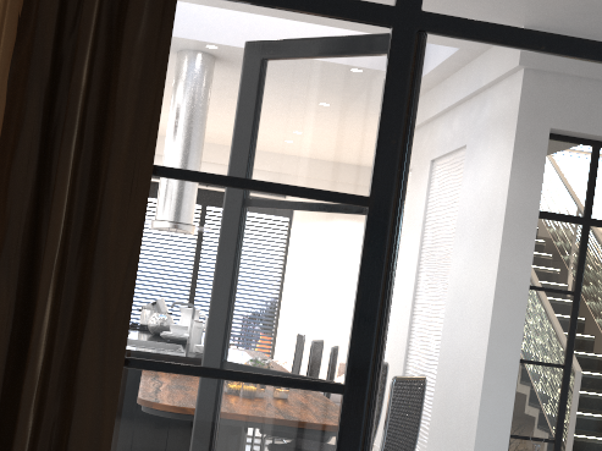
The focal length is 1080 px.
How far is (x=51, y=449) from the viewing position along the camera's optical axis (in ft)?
8.14

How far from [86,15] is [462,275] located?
5934 millimetres

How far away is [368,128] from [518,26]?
0.51 metres

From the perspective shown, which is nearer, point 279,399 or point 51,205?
point 51,205

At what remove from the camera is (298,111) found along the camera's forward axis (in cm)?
294

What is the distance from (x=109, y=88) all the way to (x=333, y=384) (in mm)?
991

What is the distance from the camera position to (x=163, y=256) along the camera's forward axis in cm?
288

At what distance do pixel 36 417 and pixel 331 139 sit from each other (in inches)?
42.5

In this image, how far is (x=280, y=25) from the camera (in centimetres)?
295

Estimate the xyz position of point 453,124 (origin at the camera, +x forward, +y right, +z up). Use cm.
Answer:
(906, 127, 84)

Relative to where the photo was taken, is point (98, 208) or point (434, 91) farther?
point (434, 91)

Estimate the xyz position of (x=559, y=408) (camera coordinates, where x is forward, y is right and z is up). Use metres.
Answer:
(7.50, 1.81, -1.28)

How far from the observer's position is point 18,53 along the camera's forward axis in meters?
2.57

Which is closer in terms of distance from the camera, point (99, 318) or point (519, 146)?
point (99, 318)

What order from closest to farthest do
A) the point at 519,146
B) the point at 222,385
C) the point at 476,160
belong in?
the point at 222,385 < the point at 519,146 < the point at 476,160

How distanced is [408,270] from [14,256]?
7590 millimetres

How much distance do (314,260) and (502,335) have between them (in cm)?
460

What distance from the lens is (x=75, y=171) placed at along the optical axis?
8.28 feet

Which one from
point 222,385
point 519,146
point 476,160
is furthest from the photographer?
point 476,160

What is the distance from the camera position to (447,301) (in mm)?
8433

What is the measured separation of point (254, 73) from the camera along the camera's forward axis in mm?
2932

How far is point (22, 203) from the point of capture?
2.51m

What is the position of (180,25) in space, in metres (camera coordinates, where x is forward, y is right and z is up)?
(2.91, -0.32, 0.53)
